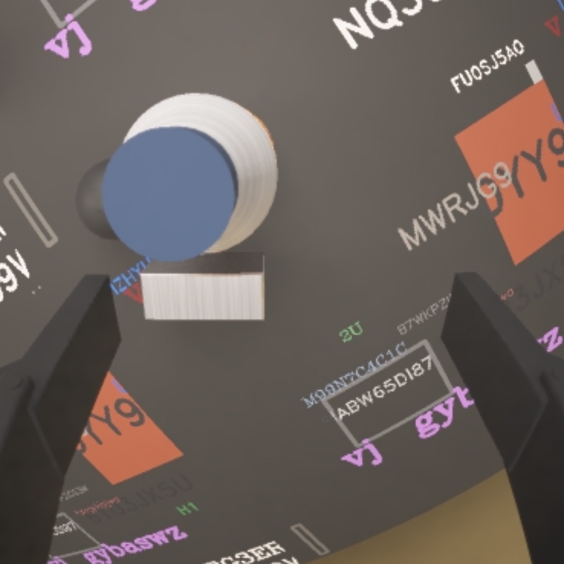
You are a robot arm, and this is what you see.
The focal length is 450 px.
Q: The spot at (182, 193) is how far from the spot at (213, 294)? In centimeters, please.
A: 11.0cm
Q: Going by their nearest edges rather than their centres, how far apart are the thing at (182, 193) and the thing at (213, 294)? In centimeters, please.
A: 2.5cm
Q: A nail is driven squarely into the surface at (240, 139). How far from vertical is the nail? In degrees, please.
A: 65 deg
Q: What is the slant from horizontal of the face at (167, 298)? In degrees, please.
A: 0 deg
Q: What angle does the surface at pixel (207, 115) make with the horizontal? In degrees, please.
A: 65 deg
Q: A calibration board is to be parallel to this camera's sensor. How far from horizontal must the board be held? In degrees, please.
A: 20 deg
